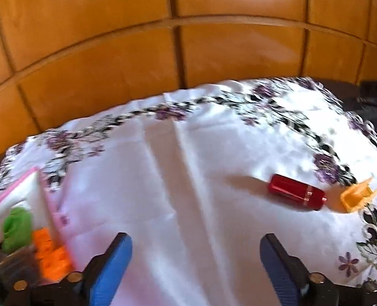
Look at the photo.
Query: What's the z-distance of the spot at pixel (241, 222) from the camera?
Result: Roughly 20.6 centimeters.
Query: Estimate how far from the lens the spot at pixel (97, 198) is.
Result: It's roughly 23.9 centimeters from the lens.
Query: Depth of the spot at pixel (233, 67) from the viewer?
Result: It's roughly 50.5 centimeters from the lens.
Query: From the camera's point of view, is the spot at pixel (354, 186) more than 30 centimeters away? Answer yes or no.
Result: no
